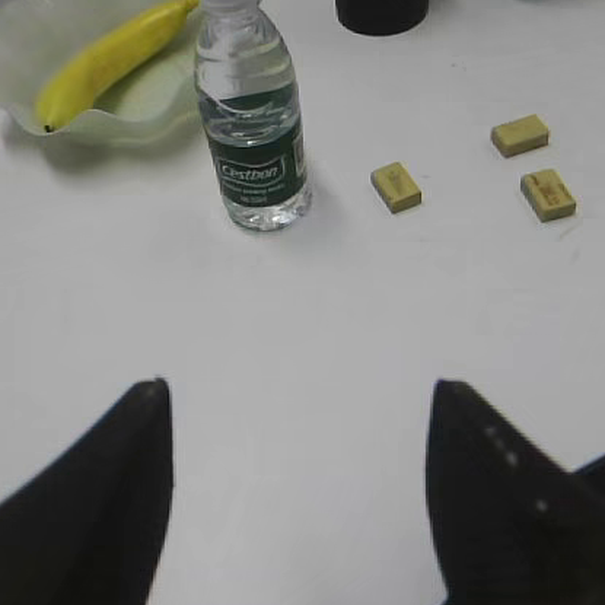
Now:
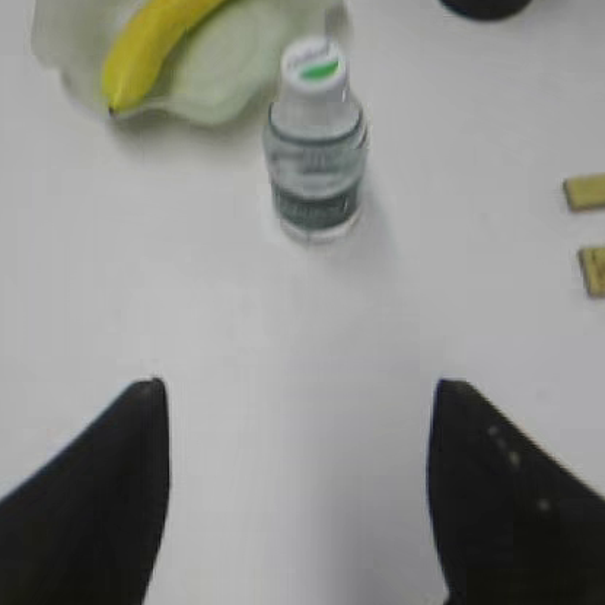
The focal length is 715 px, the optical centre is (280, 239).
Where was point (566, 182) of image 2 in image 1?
[494, 131]
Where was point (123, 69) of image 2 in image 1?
[57, 95]
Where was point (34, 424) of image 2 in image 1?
out of view
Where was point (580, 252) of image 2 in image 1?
[522, 182]
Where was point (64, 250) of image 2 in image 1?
[9, 272]
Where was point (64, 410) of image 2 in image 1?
[14, 418]
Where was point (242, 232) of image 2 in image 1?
[191, 226]
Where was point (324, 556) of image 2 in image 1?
[322, 507]
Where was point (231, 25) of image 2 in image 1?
[160, 73]
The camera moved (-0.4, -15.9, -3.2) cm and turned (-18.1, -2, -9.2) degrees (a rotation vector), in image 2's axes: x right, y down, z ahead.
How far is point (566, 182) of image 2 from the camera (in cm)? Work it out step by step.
In image 1: (494, 131)
Lens distortion: small
Without the rotation = (494, 131) rotated by (18.1, 2, 9.2) degrees = (580, -78)
Parallax in y = -78 − 182 = -260 px
Pixels from centre = -78 − 239 = -317 px
Depth = (focal length × move down − pixels from centre × move ahead) / parallax = (715 × (-15.9) − (-317) × (-3.2)) / (-260) = (-11368.5 − 1014.4) / (-260) = -12382.9 / (-260) = 47.6 cm
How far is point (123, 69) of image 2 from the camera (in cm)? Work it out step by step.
In image 1: (57, 95)
Lens distortion: small
Without the rotation = (57, 95) rotated by (18.1, 2, 9.2) degrees = (105, -200)
Parallax in y = -200 − 69 = -269 px
Pixels from centre = -200 − 239 = -439 px
Depth = (focal length × move down − pixels from centre × move ahead) / parallax = (715 × (-15.9) − (-439) × (-3.2)) / (-269) = (-11368.5 − 1404.8) / (-269) = -12773.3 / (-269) = 47.5 cm
